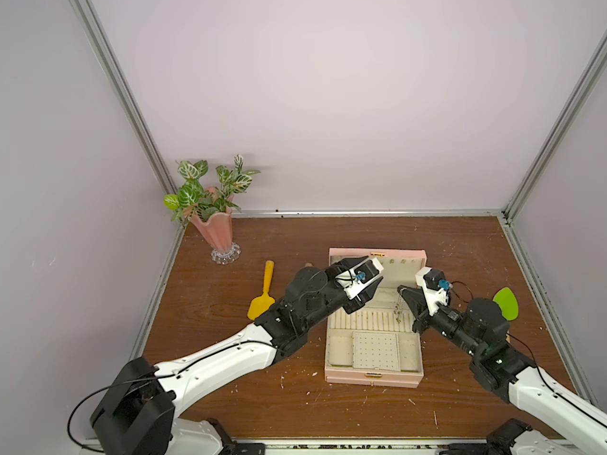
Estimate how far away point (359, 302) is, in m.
0.661
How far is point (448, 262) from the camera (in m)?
1.109
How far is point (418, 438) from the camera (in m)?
0.788
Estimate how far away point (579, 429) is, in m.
0.477
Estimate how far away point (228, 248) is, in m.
1.090
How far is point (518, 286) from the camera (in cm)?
104.7
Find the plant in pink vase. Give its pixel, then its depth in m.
(203, 201), 0.966 m
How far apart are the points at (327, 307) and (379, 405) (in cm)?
35.1
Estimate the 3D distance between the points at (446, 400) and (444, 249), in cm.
48.4
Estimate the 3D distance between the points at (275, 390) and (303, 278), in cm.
41.9
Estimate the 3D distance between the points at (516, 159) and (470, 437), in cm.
82.2
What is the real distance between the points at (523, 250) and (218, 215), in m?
1.017
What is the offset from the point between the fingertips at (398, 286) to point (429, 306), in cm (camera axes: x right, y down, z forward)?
4.0, 2.7, -9.2
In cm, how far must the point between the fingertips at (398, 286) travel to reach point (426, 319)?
10.8
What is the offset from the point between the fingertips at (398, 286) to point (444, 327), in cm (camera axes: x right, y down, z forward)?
7.0, 6.8, -9.5
